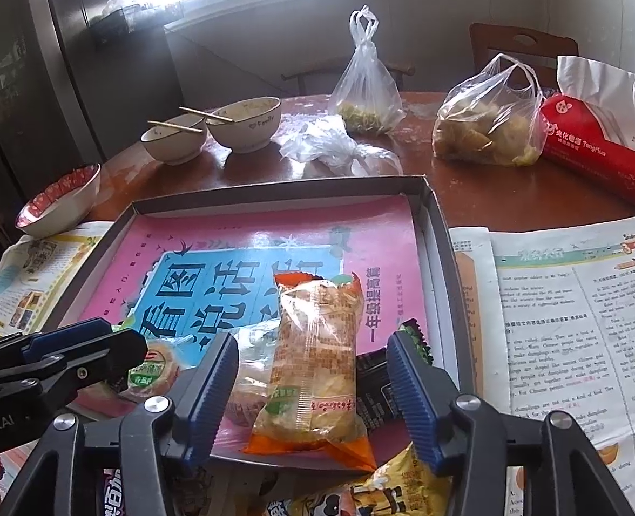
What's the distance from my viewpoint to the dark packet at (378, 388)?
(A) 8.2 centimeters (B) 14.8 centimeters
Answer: B
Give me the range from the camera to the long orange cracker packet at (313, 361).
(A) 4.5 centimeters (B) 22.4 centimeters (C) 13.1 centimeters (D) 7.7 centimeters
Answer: C
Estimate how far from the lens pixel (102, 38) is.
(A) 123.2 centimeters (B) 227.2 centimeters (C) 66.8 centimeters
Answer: C
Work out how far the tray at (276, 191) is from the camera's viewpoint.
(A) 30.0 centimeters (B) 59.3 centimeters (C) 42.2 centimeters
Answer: A
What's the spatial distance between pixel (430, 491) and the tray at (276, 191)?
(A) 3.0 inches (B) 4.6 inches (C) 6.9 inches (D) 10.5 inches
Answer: D
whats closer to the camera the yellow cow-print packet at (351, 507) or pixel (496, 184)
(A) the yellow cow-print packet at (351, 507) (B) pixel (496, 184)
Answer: A
